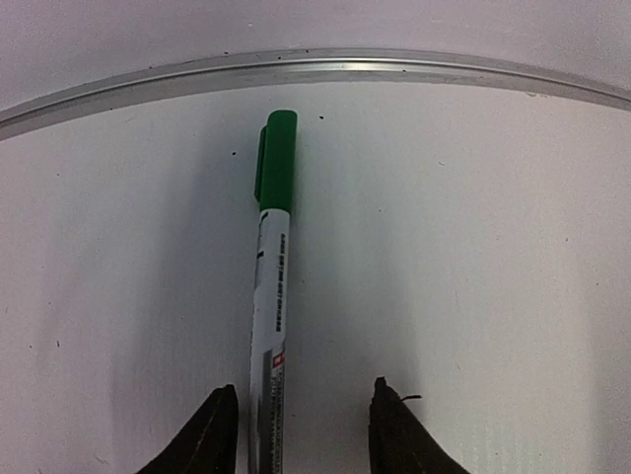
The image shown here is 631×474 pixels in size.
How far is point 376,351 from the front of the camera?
4.08 inches

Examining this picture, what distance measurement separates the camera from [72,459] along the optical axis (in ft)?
0.29

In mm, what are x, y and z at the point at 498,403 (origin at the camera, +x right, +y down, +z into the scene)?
(67, 60, 94)

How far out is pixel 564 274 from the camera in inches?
4.26

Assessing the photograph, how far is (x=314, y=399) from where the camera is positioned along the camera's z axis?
9.9 centimetres

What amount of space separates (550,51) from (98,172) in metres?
0.26

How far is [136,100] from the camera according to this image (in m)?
0.15

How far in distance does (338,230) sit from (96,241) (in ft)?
0.33

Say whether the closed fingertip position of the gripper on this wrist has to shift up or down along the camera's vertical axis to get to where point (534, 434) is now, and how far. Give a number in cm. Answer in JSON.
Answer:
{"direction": "down", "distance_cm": 2.3}

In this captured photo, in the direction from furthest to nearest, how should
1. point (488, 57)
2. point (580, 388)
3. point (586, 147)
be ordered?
point (488, 57)
point (586, 147)
point (580, 388)

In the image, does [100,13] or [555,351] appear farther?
[100,13]

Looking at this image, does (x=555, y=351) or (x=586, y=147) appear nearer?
(x=555, y=351)

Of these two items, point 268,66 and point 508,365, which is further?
point 268,66

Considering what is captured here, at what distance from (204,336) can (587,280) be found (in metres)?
0.15

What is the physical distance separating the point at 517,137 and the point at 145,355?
181mm

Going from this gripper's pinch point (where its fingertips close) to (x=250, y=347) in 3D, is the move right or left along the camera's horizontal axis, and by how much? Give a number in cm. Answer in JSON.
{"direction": "left", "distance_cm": 1.9}

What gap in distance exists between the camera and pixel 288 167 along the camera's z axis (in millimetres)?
112

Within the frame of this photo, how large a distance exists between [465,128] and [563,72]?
0.376 feet

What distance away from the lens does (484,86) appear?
144 mm

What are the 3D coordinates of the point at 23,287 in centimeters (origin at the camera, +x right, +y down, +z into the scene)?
(-13.1, 2.6, 11.5)

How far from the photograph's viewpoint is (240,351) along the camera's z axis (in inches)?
4.14

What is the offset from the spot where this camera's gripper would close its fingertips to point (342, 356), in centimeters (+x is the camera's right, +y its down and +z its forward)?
(1.1, -1.1, 1.0)

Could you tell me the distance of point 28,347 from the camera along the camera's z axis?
0.11 meters

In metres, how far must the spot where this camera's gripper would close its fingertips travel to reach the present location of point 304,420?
0.009

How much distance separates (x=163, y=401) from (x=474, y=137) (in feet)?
0.53

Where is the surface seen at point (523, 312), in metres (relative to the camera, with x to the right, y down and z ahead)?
(0.080, 0.030, 0.104)

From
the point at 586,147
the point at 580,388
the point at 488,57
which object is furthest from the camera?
the point at 488,57
